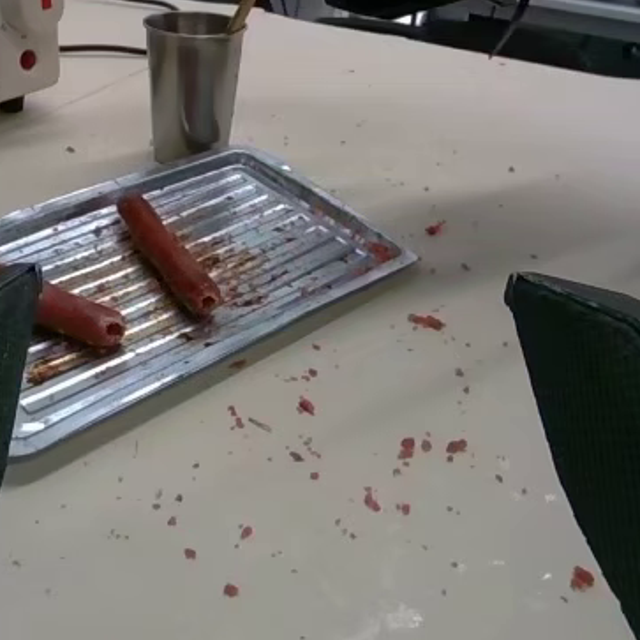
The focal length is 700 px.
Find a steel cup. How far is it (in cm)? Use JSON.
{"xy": [194, 87], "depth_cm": 40.5}
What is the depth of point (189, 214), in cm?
36.4
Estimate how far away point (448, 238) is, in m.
0.367
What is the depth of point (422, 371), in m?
0.272
